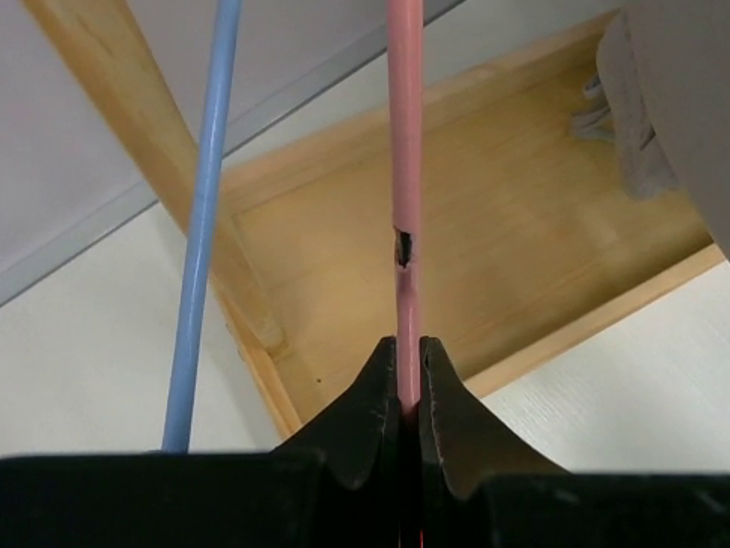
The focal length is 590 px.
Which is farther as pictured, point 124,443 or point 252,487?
point 124,443

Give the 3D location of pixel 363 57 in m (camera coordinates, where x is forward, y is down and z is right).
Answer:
(0.530, -0.194, -0.001)

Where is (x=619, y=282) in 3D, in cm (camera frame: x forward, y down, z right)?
(47.2, 0.7, 21.0)

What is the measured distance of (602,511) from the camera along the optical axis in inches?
1.22

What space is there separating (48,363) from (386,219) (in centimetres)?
27.7

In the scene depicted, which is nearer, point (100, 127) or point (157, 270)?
point (100, 127)

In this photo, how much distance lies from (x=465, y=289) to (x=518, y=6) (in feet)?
0.95

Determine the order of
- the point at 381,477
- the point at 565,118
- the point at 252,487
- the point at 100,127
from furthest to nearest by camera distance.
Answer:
the point at 565,118 > the point at 100,127 > the point at 381,477 > the point at 252,487

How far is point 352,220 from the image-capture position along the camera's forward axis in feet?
1.58

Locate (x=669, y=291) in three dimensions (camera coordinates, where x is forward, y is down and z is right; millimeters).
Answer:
(444, 14, 239)

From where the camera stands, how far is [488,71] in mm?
480

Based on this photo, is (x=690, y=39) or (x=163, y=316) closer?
(x=690, y=39)

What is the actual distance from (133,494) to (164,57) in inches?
17.29

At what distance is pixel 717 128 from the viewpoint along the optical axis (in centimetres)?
27.9

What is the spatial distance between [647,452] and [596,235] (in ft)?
0.59

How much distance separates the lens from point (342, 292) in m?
0.46

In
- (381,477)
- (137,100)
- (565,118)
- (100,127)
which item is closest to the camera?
(381,477)

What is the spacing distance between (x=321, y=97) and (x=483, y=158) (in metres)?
0.15

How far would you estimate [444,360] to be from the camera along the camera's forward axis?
0.410ft

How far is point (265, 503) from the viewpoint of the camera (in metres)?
0.03

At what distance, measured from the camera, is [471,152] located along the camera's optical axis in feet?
1.65

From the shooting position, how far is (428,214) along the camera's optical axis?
0.48 metres

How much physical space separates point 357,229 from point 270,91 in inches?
5.85
